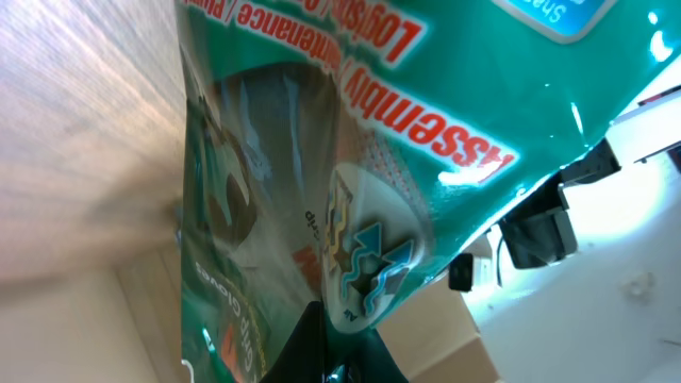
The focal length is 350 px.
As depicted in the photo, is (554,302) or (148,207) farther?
(554,302)

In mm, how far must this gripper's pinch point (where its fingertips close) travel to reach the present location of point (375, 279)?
20

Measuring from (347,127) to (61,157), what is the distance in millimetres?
297

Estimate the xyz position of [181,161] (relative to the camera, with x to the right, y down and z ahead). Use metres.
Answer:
(-0.178, -0.033, 0.393)

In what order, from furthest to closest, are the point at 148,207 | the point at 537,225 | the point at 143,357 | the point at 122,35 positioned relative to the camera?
the point at 143,357 → the point at 148,207 → the point at 537,225 → the point at 122,35

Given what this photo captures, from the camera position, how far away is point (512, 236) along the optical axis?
39.7 centimetres

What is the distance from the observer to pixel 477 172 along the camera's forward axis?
0.247 ft

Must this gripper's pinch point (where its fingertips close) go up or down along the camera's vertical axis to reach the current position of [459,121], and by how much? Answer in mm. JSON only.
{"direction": "up", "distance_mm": 49}

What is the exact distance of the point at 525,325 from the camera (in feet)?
7.652

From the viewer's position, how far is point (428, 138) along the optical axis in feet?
0.243

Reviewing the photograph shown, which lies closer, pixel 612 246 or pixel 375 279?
pixel 375 279

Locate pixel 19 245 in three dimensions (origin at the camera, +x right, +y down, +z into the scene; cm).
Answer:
(-38.0, 6.6, 40.9)

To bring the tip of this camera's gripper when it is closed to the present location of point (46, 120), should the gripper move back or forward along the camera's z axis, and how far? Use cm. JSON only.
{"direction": "forward", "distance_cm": 13.1}

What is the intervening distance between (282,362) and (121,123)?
27.3 centimetres

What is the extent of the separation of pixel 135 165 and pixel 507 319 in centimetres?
256.0

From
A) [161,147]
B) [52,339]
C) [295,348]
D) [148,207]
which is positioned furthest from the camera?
[52,339]

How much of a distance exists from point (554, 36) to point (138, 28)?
20.3 cm

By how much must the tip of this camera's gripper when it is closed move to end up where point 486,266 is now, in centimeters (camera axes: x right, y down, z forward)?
(15.5, 4.4, 26.0)

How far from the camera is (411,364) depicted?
935 mm

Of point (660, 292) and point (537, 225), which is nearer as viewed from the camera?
point (537, 225)

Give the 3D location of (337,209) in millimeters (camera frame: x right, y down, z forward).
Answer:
(0, 5, 85)

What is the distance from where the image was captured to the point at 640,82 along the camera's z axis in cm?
7.0

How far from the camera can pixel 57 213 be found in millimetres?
372

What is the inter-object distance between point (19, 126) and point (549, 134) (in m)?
0.290

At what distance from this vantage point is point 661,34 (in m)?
0.066

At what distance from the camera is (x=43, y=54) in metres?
0.178

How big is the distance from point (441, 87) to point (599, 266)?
3.016m
